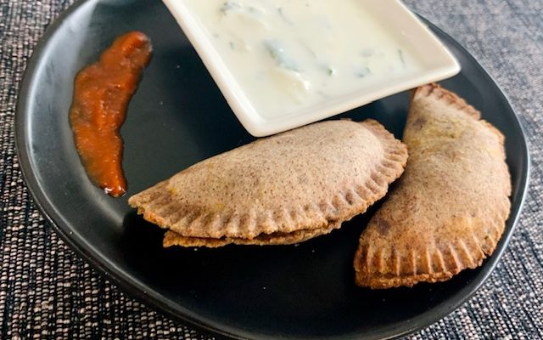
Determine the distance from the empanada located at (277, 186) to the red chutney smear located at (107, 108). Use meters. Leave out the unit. 0.10
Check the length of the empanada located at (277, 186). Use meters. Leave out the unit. 0.11
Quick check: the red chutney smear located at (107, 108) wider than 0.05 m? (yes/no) No.
